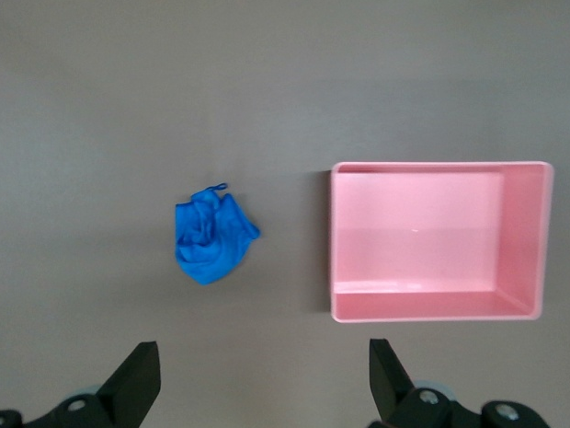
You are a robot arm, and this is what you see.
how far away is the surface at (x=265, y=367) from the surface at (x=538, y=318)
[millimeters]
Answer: 505 millimeters
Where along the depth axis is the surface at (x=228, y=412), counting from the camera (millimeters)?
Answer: 654 millimeters
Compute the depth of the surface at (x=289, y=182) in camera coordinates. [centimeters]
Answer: 60.4 centimeters
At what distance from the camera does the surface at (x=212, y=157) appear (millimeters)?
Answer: 599 millimeters
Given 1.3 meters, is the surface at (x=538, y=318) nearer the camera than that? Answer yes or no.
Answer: Yes
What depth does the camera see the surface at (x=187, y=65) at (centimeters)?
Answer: 58.0 centimeters
